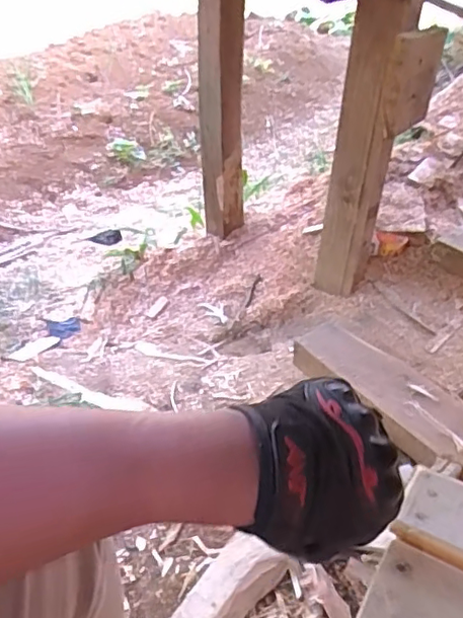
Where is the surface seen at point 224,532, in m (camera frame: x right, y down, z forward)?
(-0.011, 0.340, 0.892)

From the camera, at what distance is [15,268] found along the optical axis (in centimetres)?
203.0

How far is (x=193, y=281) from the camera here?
1641 mm

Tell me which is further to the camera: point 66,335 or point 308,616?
point 66,335

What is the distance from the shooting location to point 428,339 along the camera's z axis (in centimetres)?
123.2

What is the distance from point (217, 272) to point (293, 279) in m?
0.238

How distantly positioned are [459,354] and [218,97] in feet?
2.715

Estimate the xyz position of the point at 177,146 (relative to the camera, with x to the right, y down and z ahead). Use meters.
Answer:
(-0.242, -0.729, 2.783)

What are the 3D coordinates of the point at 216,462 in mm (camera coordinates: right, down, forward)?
(-7, 75, 287)

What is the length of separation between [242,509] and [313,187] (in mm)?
1539

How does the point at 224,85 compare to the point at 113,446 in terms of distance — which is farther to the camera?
the point at 224,85

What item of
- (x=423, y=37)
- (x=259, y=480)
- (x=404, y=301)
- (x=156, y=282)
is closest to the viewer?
(x=259, y=480)

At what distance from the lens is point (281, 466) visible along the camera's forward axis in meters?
0.286

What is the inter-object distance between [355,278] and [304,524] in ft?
3.649

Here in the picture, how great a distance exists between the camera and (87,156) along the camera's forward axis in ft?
8.709

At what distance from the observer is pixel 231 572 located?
0.823 metres

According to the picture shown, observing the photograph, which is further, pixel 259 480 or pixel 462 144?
pixel 462 144

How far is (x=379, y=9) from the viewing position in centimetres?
103.0

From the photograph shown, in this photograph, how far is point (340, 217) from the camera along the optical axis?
1314mm

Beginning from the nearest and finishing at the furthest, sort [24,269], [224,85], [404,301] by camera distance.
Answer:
[404,301]
[224,85]
[24,269]

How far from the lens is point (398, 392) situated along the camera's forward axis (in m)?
1.010

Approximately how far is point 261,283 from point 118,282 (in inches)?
16.44

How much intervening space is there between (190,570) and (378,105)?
0.855 metres
